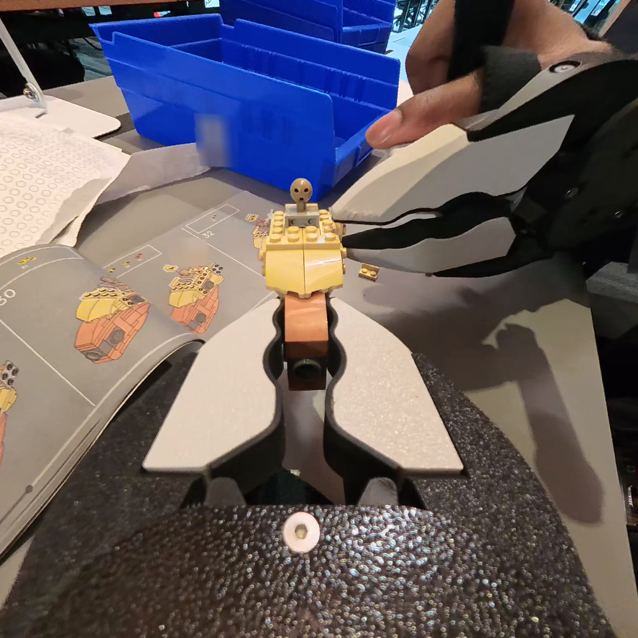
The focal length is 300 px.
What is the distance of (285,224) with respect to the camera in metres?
0.143

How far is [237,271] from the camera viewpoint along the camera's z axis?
0.252 meters

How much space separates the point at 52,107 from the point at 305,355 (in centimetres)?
54.8

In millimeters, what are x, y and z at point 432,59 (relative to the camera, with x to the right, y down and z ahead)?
(54, -127, 154)

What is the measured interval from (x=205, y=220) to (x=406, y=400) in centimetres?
27.6

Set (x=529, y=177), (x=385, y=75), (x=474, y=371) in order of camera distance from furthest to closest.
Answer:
1. (x=385, y=75)
2. (x=474, y=371)
3. (x=529, y=177)

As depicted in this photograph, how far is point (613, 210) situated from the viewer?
0.155m

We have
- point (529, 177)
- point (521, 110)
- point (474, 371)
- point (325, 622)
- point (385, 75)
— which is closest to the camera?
point (325, 622)

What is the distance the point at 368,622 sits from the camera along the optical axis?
4.0 centimetres

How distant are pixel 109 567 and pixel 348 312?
92 mm

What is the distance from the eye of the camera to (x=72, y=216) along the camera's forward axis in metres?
0.247

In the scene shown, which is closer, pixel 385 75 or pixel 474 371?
pixel 474 371

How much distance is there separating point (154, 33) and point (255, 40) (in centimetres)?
13.9

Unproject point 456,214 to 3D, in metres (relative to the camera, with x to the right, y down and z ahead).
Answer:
(0.066, -0.051, 0.152)

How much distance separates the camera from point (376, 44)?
62.9cm

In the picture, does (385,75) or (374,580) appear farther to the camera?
(385,75)

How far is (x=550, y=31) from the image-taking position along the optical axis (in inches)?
5.47

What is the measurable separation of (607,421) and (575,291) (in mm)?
142

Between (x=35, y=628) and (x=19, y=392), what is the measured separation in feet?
0.508

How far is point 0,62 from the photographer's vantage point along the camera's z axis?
140.2 centimetres

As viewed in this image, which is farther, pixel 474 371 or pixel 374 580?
pixel 474 371

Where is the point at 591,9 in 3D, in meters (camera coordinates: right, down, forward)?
(2.963, -3.395, 3.552)

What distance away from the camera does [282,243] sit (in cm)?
12.9
